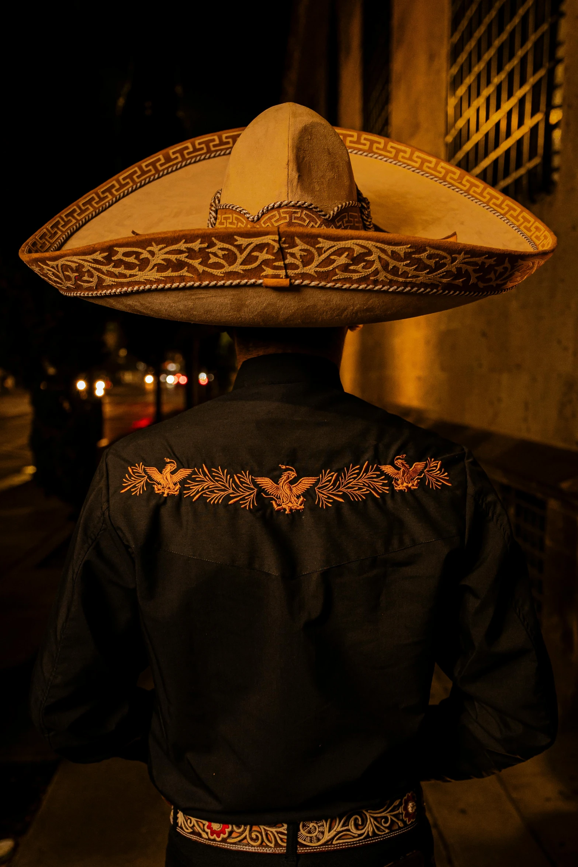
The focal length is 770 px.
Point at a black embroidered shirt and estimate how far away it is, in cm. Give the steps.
Location: (292, 606)
Edge pixels: (62, 589), (539, 632)
Apparent size = √((539 - 62)² + (632 - 589)²) = 479 px
Real size ≈ 54.8 cm
Depth = focal length × real size / apparent size = 770 × 54.8 / 479 = 88.1 cm
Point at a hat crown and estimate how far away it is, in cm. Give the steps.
Location: (289, 161)
Edge pixels: (228, 165), (348, 159)
Apparent size = √((348 - 228)² + (165 - 159)²) = 120 px
Real size ≈ 14.1 cm
Depth = focal length × real size / apparent size = 770 × 14.1 / 120 = 90.5 cm
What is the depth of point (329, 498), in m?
0.879
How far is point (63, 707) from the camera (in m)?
0.923
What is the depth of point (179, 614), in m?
0.867
